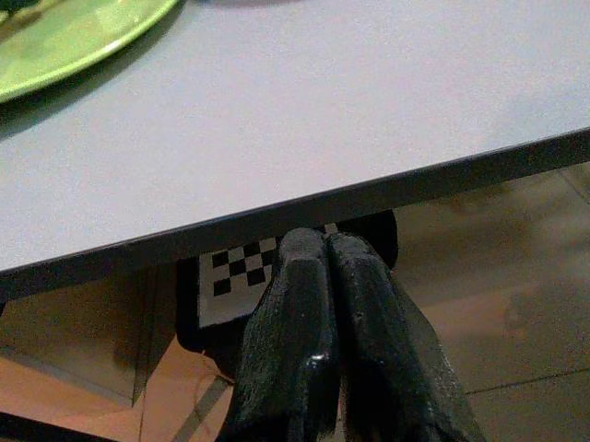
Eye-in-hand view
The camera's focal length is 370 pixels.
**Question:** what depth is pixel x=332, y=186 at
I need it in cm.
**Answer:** Looks like 14 centimetres.

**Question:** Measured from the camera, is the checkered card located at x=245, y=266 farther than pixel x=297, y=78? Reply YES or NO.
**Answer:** YES

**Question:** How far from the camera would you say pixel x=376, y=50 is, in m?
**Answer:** Maybe 0.18 metres.

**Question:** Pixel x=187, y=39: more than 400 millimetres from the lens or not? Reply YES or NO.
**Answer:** NO

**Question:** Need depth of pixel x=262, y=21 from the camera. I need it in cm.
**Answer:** Looks like 21 centimetres.

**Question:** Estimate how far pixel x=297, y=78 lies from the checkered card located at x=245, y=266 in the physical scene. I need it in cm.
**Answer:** It's about 52 centimetres.

